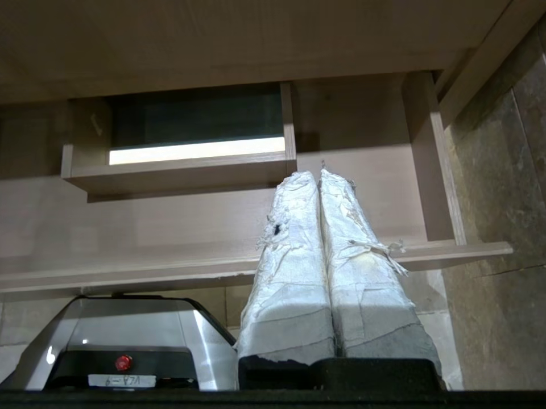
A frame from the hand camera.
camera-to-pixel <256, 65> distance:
570 mm.
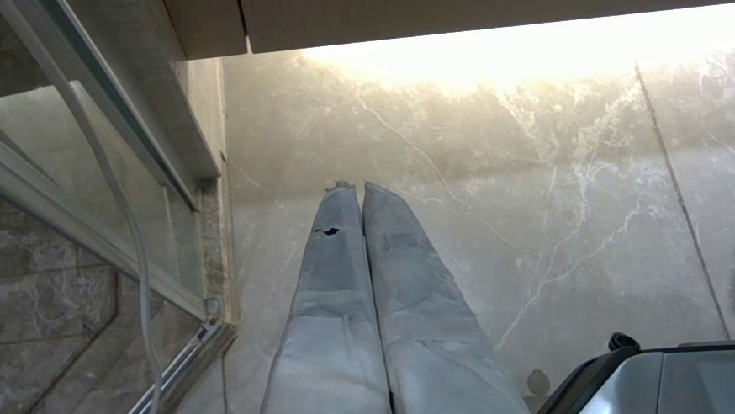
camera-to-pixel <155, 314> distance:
572 mm.
